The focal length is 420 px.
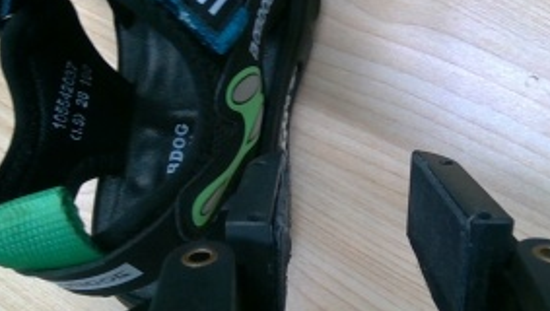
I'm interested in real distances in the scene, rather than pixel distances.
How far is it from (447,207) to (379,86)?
0.108 meters

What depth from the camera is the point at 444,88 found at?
0.172 metres

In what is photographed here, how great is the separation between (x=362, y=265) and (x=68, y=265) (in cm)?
10.8

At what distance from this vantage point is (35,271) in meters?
0.099

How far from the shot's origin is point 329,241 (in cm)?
17.1

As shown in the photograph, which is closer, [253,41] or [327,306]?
[253,41]

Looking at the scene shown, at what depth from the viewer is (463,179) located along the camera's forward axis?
8.4 centimetres

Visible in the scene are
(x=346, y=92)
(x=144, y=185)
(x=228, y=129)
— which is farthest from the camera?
(x=346, y=92)

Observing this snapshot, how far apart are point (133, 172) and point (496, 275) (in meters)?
0.126

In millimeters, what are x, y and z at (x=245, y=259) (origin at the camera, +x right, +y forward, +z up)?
(-5, 74, -18)

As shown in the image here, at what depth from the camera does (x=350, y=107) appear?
0.582ft

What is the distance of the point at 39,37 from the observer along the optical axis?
128 mm

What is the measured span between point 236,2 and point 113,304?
5.30 inches

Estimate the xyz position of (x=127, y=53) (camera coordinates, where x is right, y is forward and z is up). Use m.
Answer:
(-0.057, 0.170, 0.040)

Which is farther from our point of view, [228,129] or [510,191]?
[510,191]

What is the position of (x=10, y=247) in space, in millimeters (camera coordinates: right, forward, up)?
(-54, 91, -19)

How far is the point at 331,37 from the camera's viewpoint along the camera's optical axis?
0.183 metres

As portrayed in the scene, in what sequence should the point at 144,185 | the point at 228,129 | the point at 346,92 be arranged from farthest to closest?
the point at 346,92, the point at 144,185, the point at 228,129

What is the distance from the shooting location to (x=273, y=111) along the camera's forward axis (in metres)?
0.155

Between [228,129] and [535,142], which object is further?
[535,142]

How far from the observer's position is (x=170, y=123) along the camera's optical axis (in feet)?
0.527
